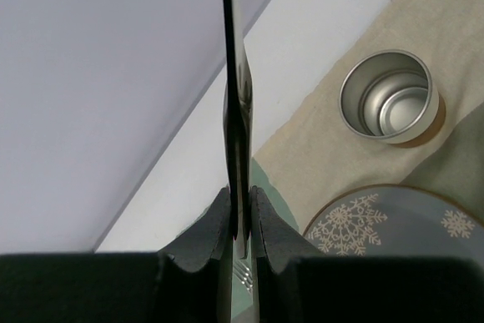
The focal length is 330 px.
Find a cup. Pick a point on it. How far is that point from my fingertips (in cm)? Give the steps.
Where the fingertips would meet: pixel (242, 193), depth ~ 14.9 cm
Cup: pixel (391, 103), depth ~ 34.8 cm
Ahead = object depth - fingertip depth = 34.8 - 14.9 = 19.9 cm
Right of the fingertips ~ 15.7 cm
Down from the fingertips ~ -7.2 cm
Distance = sqrt(ahead**2 + right**2 + down**2) = sqrt(19.9**2 + 15.7**2 + (-7.2)**2) = 26.4 cm
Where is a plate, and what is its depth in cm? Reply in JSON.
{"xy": [376, 220], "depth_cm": 33.2}
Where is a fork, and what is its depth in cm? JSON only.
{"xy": [241, 270], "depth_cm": 44.9}
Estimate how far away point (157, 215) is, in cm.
61.4
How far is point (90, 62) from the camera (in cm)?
47.5
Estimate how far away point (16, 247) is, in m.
0.69
